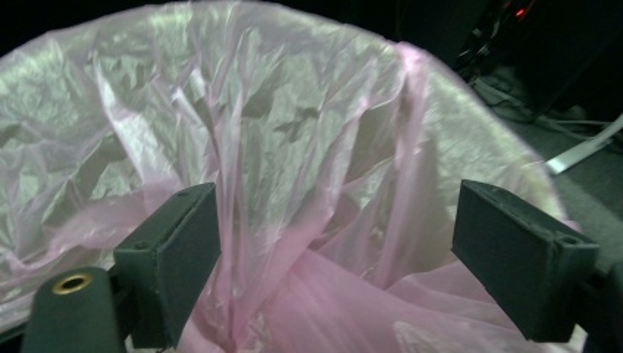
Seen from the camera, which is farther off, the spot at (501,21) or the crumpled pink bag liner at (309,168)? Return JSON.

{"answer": "spot at (501,21)"}

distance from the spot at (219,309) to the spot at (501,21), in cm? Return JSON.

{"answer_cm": 189.2}

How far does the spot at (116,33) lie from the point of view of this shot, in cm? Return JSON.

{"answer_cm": 12.4}

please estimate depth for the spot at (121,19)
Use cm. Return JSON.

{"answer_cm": 12.8}

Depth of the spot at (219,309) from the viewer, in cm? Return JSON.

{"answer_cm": 13.2}

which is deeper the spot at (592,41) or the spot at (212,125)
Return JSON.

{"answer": "spot at (592,41)"}

